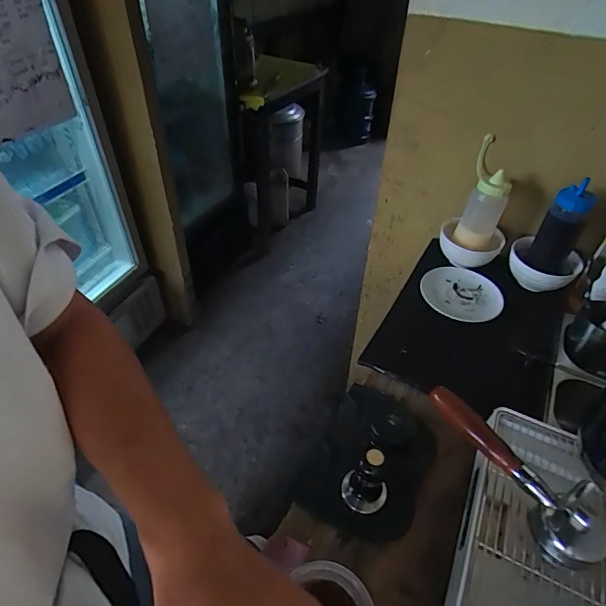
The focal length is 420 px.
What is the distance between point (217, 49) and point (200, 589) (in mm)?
1593

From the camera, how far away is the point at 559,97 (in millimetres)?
713

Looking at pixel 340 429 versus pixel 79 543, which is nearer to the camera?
pixel 79 543

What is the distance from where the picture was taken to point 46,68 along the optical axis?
3.168ft

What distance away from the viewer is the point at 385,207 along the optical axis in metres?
1.03

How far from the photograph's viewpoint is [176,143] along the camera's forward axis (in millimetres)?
1484

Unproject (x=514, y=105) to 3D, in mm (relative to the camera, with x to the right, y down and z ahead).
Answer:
(382, -357, 755)

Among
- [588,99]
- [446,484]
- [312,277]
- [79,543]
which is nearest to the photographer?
[79,543]

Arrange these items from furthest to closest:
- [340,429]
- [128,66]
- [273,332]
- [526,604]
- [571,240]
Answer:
[273,332] > [340,429] > [128,66] > [571,240] > [526,604]

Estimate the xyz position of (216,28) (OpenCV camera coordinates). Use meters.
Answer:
(-0.284, -0.903, 1.375)

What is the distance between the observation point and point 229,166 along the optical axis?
68.24 inches

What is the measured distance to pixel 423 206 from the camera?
41.39 inches

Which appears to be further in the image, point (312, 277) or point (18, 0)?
point (312, 277)

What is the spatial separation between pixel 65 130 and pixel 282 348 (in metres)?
1.04

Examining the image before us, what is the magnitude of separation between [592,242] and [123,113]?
3.915ft

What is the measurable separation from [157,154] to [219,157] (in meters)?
0.44

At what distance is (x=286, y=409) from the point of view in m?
1.47

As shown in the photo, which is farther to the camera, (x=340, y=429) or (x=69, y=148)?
(x=340, y=429)

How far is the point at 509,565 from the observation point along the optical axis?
45.6 centimetres

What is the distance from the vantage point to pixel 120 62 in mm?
1069

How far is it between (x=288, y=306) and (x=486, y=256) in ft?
3.78

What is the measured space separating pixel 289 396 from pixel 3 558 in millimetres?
1280

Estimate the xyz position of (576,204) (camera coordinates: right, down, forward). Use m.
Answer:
(0.487, -0.175, 0.746)
